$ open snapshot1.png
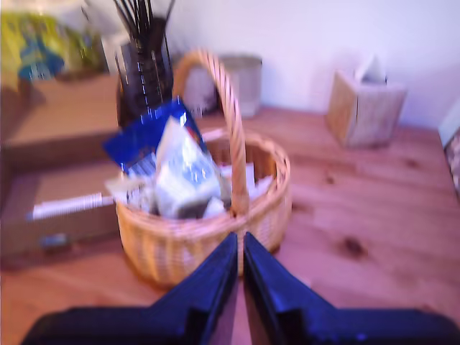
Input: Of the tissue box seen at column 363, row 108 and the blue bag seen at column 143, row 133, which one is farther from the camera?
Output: the tissue box
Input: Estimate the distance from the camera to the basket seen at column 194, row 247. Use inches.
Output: about 13.0 inches
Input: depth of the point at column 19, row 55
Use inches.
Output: about 30.9 inches
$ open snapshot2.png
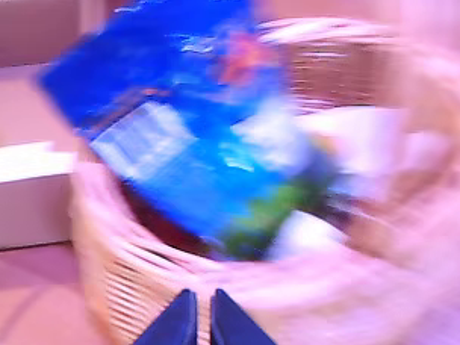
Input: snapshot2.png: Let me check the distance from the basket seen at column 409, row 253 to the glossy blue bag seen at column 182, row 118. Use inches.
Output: about 4.7 inches
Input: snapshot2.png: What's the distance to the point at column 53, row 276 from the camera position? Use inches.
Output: about 17.0 inches
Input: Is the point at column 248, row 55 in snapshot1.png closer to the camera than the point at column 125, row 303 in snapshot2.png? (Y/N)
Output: N
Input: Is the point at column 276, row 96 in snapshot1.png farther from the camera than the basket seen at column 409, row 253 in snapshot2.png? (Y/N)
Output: Y
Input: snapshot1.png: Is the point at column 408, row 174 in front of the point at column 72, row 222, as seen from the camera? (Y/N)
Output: N
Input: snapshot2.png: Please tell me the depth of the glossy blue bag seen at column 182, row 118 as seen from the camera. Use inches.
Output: about 12.9 inches
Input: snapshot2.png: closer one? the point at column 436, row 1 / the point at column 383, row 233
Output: the point at column 383, row 233
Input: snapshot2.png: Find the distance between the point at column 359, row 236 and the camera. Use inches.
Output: about 11.4 inches
